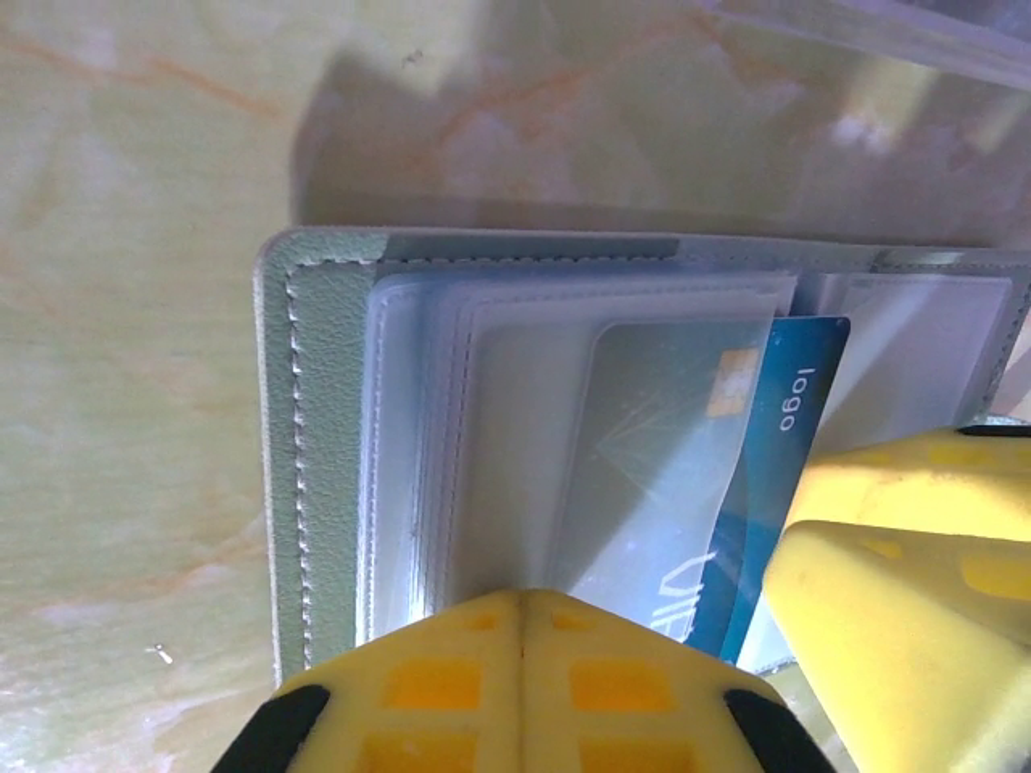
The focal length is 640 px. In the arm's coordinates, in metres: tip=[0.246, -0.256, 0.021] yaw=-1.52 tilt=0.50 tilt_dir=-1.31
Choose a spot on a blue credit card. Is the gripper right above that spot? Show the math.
Blue credit card: pixel (807, 345)
Where the gripper would land: (522, 583)
Gap right in the image ~ 0.051 m
Gap up in the image ~ 0.030 m
Image right, in the arm's axes = (cos(yaw), sin(yaw)) = (cos(-1.52), sin(-1.52)) = (0.051, -0.999)
Image up, in the arm's axes = (-sin(yaw), cos(yaw)) = (0.999, 0.051)
Move = gap right * image right + gap up * image up = 0.051 * (0.051, -0.999) + 0.030 * (0.999, 0.051) = (0.033, -0.049) m
New position = tip + move = (0.246, -0.256) + (0.033, -0.049) = (0.279, -0.305) m
Distance to move = sqrt(0.033**2 + (-0.049)**2) = 0.059 m
Lined up (within 0.02 m)? 0.059 >= 0.02, so no
